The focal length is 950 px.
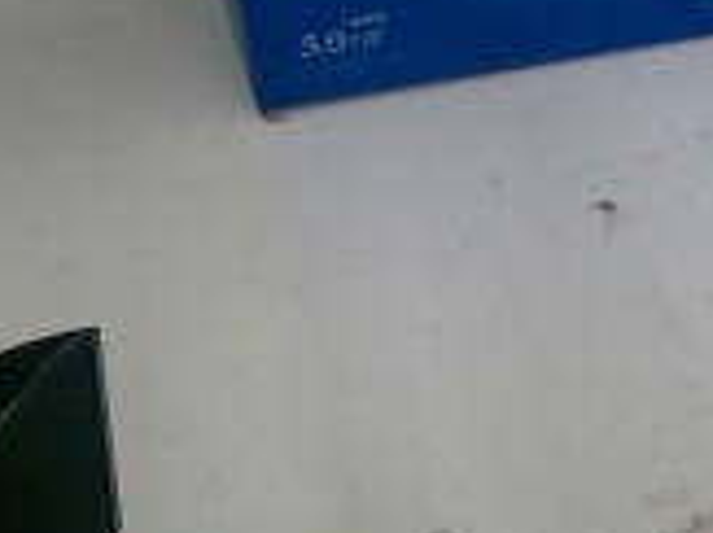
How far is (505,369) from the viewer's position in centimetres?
31.1

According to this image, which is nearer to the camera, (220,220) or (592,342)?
(592,342)

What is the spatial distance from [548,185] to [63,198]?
0.18 metres

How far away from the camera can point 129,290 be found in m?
0.34

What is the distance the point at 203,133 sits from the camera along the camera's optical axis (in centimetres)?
38.3

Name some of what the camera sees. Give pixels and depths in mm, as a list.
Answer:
- bench [426, 452]: 293 mm
- box [426, 2]: 362 mm

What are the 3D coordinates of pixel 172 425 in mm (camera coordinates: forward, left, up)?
(301, 58, -51)

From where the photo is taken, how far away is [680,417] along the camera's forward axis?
0.979 ft

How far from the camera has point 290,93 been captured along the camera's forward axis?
1.252 feet

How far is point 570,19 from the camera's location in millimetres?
386

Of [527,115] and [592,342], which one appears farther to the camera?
[527,115]

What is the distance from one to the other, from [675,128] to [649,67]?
3.8cm

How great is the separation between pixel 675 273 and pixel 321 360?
0.425 feet

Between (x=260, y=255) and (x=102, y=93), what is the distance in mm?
111

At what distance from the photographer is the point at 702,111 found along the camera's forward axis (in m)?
0.39

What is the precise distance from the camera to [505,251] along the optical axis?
34.1 cm

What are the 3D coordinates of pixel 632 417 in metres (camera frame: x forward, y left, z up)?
(0.299, -0.088, -0.048)

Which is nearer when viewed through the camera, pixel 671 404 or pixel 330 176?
pixel 671 404
